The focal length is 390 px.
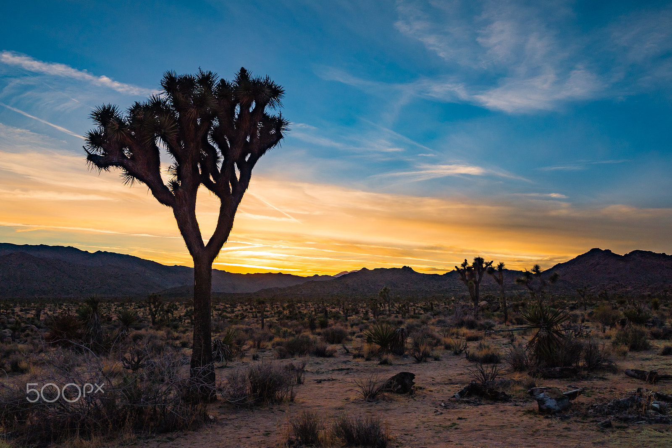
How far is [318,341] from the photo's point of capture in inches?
762

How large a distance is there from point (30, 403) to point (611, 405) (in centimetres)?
1089

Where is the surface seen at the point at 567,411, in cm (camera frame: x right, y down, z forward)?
(454, 367, 756)

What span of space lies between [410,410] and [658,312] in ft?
97.1

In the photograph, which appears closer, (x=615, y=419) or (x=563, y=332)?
(x=615, y=419)

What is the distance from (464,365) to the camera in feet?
44.0

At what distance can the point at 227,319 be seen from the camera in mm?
34500

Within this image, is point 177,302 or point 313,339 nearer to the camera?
point 313,339

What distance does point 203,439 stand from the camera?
23.0ft

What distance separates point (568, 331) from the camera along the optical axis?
48.1 ft

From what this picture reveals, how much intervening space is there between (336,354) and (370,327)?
2.61m

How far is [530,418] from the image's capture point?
7.39 m

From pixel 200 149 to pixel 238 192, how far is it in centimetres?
145

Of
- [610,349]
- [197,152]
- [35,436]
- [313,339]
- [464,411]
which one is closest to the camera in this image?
[35,436]

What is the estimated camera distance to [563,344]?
11.2 m

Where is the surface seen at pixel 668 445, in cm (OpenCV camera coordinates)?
(480, 319, 555)

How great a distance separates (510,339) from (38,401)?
1872 centimetres

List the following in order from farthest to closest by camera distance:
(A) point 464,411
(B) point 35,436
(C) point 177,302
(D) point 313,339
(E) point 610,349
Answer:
(C) point 177,302, (D) point 313,339, (E) point 610,349, (A) point 464,411, (B) point 35,436

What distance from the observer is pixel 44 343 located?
658 cm

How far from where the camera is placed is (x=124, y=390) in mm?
7305

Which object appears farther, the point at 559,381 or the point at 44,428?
the point at 559,381

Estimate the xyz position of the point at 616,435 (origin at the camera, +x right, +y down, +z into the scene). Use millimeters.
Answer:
(4526, 3412, 6215)

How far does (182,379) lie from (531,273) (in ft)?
121
